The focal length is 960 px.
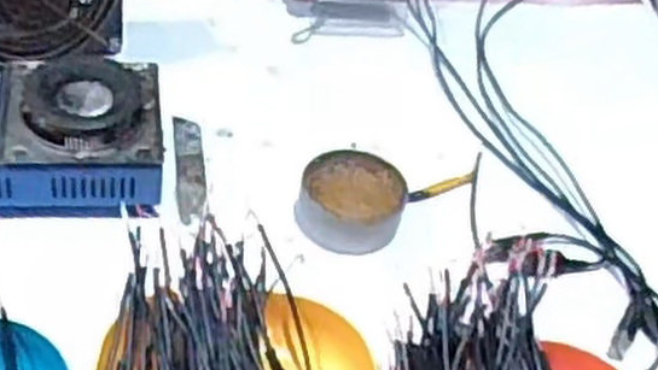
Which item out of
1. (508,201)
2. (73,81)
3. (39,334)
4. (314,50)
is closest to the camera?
(39,334)

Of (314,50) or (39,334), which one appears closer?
(39,334)

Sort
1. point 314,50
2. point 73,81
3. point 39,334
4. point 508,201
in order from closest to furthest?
point 39,334, point 73,81, point 508,201, point 314,50

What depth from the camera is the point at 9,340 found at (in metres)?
0.456

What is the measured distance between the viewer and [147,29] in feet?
2.270

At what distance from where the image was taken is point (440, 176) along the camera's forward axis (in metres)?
0.627

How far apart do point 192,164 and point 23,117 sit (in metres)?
0.111

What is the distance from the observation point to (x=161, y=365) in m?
0.462

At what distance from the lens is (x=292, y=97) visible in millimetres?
669

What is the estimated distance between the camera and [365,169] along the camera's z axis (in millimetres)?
589

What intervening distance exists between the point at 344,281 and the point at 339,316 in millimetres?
22

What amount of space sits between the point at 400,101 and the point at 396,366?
0.251 meters

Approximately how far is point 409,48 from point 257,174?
0.176 metres

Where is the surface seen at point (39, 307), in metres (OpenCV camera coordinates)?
(-0.143, 0.061, 0.463)

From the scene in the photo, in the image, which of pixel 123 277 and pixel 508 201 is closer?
pixel 123 277

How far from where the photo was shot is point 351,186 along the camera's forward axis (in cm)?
57.1

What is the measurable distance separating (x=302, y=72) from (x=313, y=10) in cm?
8.0

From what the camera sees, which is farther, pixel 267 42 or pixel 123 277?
pixel 267 42

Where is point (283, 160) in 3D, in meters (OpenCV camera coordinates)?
(-0.030, -0.016, 0.625)

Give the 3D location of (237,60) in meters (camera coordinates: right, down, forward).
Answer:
(-0.066, -0.089, 0.690)

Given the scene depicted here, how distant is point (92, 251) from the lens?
48.5 cm

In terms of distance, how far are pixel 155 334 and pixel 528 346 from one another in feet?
0.613

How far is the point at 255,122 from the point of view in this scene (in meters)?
0.646
